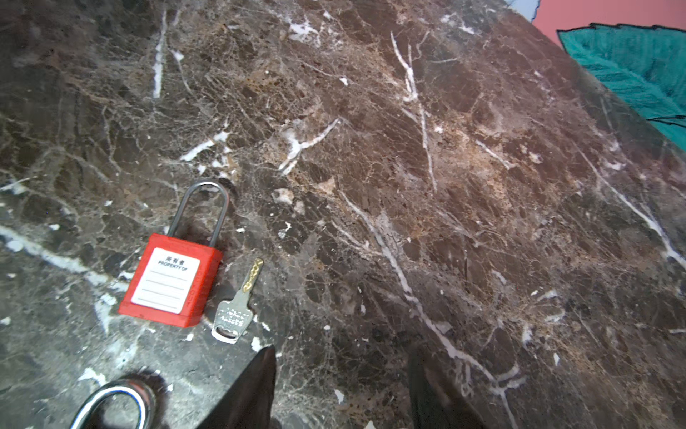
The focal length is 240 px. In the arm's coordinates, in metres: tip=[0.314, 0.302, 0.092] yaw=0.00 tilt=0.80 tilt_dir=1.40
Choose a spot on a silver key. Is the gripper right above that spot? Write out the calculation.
Silver key: at (238, 304)
Going straight down, the gripper lands at: (318, 335)
Offset right in the picture ≈ -0.056 m
Offset up in the picture ≈ 0.019 m
Picture right, in the arm's axes = (cos(yaw), sin(yaw)) = (cos(0.00), sin(0.00)) = (1.000, 0.000)
Picture up, in the arm's axes = (-sin(yaw), cos(yaw)) = (0.000, 1.000)
Move = offset right × picture right + offset up × picture up = -0.056 × (1.000, 0.000) + 0.019 × (0.000, 1.000) = (-0.056, 0.019) m
New position = tip + move = (0.314, 0.302) + (-0.056, 0.019) = (0.258, 0.321) m
Length of the move = √((-0.056)² + 0.019²) = 0.059 m
Lined up (within 0.02 m)? 0.059 ≥ 0.02, so no
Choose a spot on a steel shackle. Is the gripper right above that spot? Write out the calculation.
Steel shackle: at (111, 405)
Going straight down, the gripper lands at: (318, 335)
Offset right in the picture ≈ -0.120 m
Offset up in the picture ≈ -0.032 m
Picture right, in the arm's axes = (cos(yaw), sin(yaw)) = (cos(0.00), sin(0.00)) = (1.000, 0.000)
Picture up, in the arm's axes = (-sin(yaw), cos(yaw)) = (0.000, 1.000)
Move = offset right × picture right + offset up × picture up = -0.120 × (1.000, 0.000) + (-0.032) × (0.000, 1.000) = (-0.120, -0.032) m
New position = tip + move = (0.314, 0.302) + (-0.120, -0.032) = (0.194, 0.270) m
Length of the move = √((-0.120)² + (-0.032)²) = 0.124 m
Lined up (within 0.02 m)? 0.124 ≥ 0.02, so no
